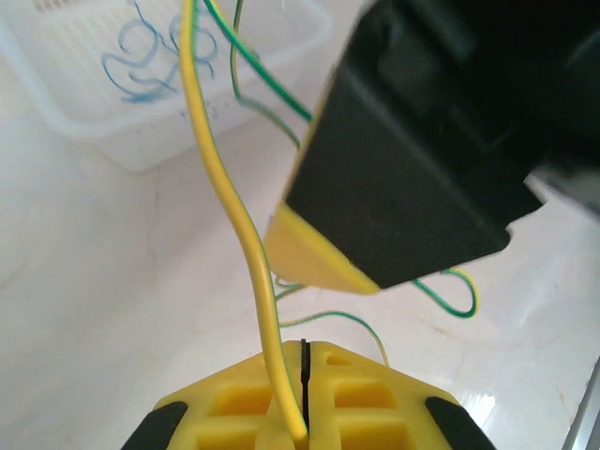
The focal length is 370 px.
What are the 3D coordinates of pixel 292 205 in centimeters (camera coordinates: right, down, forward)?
(-0.2, -0.5, 9.0)

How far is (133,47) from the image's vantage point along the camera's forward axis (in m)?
0.445

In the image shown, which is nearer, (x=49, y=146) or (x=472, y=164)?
(x=472, y=164)

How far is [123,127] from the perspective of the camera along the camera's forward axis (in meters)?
0.263

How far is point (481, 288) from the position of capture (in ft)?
1.112

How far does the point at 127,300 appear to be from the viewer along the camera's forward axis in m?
0.305

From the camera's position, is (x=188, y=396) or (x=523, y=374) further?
(x=523, y=374)

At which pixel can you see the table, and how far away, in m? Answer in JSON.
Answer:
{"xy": [94, 301], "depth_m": 0.302}

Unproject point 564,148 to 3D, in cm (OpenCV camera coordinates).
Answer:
(5.2, -1.5, 7.2)

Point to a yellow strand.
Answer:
[239, 211]

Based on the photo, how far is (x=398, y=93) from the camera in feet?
0.269

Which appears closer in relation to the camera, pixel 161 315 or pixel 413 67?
pixel 413 67

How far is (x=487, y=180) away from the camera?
8.6cm

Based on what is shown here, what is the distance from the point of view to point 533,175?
0.090m

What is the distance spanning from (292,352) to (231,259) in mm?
254

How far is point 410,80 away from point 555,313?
0.347m

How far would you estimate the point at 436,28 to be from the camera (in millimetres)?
73

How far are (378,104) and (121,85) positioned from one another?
0.423 m

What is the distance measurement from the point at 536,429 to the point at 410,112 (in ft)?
1.045
